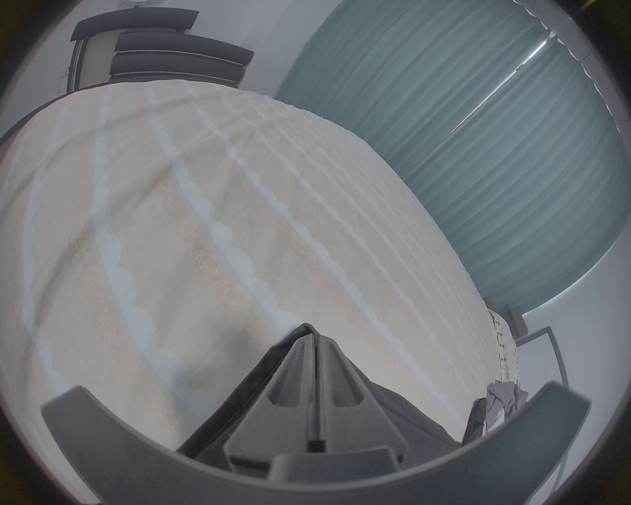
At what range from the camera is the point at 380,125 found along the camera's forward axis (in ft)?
3.646

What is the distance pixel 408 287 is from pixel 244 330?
0.246 metres

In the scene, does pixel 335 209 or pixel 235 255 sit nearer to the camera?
pixel 235 255

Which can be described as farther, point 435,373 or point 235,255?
point 435,373

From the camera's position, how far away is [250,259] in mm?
128

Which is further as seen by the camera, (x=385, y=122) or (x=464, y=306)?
(x=385, y=122)

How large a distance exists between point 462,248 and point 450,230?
0.180 m

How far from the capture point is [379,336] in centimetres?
16.3

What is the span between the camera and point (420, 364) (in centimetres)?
17.6

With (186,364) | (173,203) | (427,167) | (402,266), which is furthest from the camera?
(427,167)

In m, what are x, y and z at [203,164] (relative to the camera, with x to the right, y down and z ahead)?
(-0.117, -0.093, 0.148)

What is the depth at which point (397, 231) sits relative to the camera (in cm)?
34.2

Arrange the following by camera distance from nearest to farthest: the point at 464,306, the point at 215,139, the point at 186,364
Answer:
the point at 186,364
the point at 215,139
the point at 464,306

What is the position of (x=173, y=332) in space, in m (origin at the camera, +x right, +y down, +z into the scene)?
(-0.082, 0.046, 0.075)

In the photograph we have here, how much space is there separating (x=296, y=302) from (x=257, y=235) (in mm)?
66

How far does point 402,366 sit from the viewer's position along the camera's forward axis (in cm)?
15.8

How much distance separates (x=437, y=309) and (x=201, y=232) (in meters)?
0.388

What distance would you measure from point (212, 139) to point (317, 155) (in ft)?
0.691

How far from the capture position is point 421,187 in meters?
1.129

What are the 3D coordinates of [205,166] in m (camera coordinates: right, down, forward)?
(-0.114, -0.090, 0.148)

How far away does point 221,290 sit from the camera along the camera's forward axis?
104mm

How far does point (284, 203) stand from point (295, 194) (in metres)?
0.030

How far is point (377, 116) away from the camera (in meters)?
1.095
